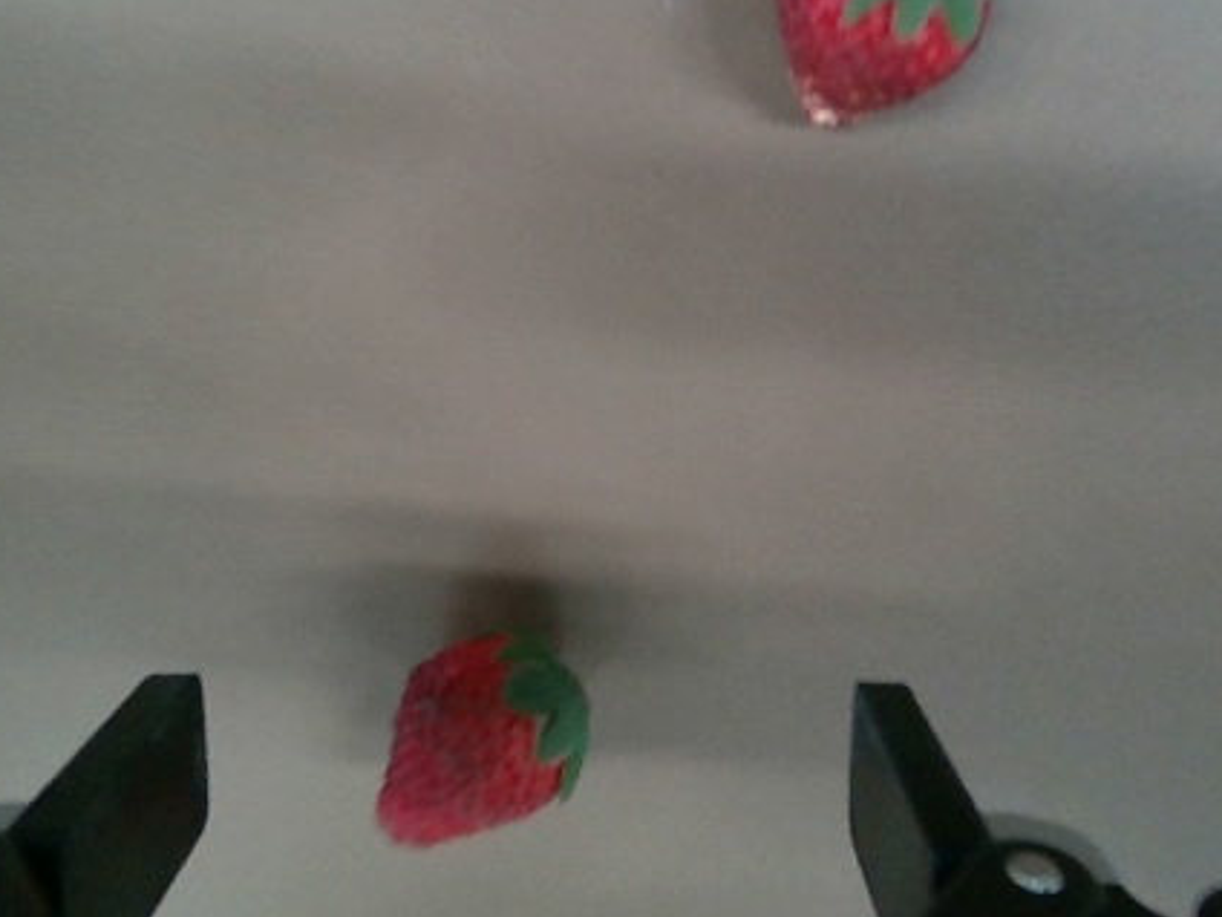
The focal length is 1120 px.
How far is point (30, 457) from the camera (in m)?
0.195
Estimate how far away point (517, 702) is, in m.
0.189
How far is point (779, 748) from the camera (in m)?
0.213
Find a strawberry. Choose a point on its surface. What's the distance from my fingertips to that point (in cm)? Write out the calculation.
Where the fingertips would meet: pixel (539, 704), depth ≈ 16.4 cm
Strawberry: pixel (485, 742), depth ≈ 18.6 cm
Ahead = object depth − fingertip depth = 18.6 − 16.4 = 2.2 cm
Right of the fingertips ≈ -1.0 cm
Down from the fingertips ≈ 1.5 cm
Straight-line distance = √(ahead² + right² + down²) = √(2.2² + (-1.0)² + 1.5²) = 2.8 cm
